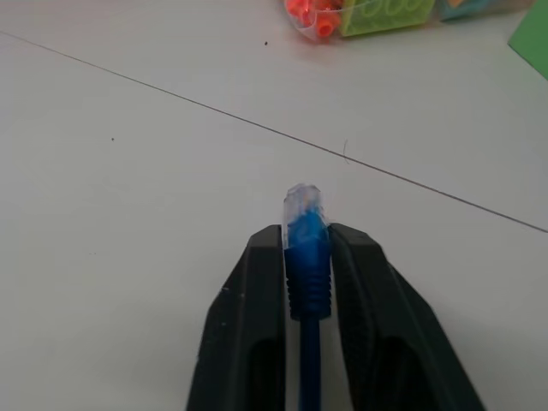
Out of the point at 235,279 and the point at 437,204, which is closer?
the point at 235,279

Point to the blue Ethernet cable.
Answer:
(306, 247)

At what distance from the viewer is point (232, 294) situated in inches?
2.68

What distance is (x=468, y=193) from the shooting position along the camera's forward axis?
0.445ft

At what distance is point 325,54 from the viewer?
19.9cm

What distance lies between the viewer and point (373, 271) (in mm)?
70

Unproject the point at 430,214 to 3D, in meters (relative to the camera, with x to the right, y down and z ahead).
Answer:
(0.061, 0.004, 0.127)

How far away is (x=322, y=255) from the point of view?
88mm

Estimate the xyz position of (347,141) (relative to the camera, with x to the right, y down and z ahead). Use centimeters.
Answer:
(3.5, -2.8, 15.1)

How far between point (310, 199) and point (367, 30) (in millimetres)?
149

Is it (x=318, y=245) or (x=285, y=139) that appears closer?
(x=318, y=245)

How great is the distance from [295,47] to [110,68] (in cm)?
10.7

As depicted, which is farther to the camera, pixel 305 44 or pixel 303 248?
pixel 305 44

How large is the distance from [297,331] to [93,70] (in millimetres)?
178

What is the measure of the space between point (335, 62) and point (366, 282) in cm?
16.2

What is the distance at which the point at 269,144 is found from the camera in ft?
0.488

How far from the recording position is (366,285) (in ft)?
0.216

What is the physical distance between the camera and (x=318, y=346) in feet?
0.272
